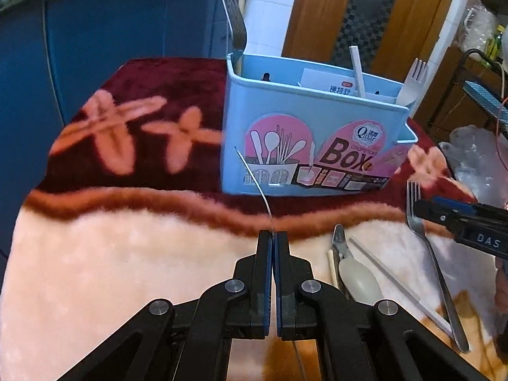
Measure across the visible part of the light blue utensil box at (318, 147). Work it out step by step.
Real span ≈ 12.2 cm
Edge pixels: (316, 195), (324, 64)
Span in the image = √((324 - 316)² + (195 - 64)²) = 131 px
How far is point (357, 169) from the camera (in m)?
0.218
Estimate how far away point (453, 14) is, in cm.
88.6
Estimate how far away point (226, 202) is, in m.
0.201
